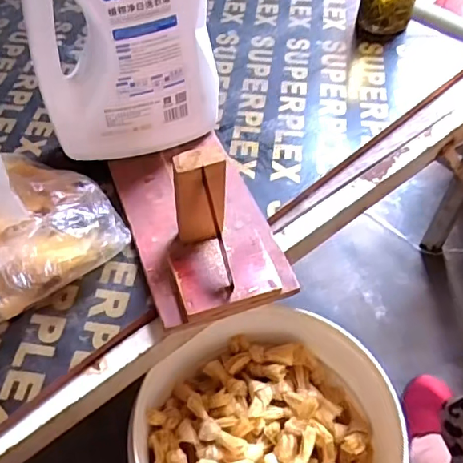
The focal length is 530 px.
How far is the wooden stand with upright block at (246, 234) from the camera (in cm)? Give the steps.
Edges: (175, 147), (231, 314)
Physical size ≈ 15.2 cm
Size in pixels = √((231 − 175)² + (314 − 147)²) = 176 px
Depth = focal length × physical size ÷ size in pixels = 530 × 15.2 ÷ 176 = 45.8 cm
